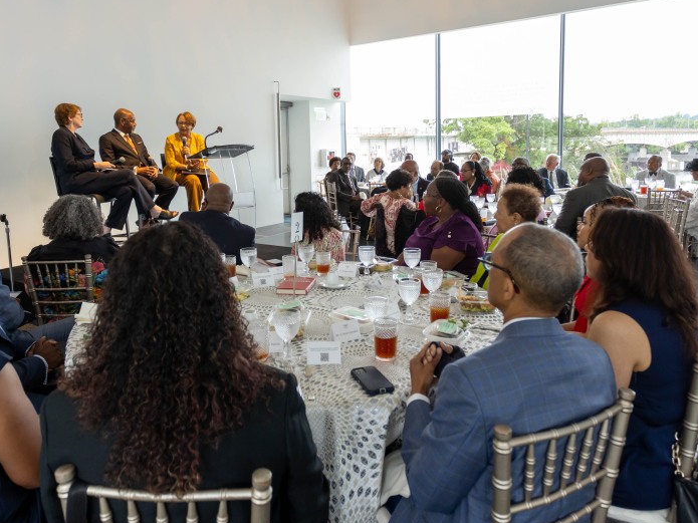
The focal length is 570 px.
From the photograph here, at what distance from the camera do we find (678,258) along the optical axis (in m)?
1.63

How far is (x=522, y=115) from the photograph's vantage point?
10.8 metres

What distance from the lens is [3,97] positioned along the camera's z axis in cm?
644

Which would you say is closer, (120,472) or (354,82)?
(120,472)

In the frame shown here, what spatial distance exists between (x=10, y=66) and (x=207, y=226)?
4.36 metres

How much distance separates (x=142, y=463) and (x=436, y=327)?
121 cm

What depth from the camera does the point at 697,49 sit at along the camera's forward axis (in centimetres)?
891

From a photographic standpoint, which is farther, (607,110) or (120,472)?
(607,110)

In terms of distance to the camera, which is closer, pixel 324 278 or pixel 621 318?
pixel 621 318

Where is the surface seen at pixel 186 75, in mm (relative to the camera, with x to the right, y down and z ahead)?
(-2414, -2754, 8477)

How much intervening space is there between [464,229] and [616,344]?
75.8 inches

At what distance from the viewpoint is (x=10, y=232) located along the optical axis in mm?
6753

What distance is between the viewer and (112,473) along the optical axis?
1.06 metres

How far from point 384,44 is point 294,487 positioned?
11.6m

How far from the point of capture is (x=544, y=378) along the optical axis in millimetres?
1208

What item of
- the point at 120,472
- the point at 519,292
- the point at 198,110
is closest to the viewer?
the point at 120,472

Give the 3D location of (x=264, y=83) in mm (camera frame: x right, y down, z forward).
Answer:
(-1434, -3017, 9708)

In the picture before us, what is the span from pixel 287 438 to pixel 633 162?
33.9 ft

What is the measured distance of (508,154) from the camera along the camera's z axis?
1121cm

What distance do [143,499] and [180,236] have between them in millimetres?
503

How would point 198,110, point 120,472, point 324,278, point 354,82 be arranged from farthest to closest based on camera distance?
point 354,82 > point 198,110 > point 324,278 > point 120,472

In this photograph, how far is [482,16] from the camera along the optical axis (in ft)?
33.9

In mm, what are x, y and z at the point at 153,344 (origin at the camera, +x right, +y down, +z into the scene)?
(-377, 161, 1098)
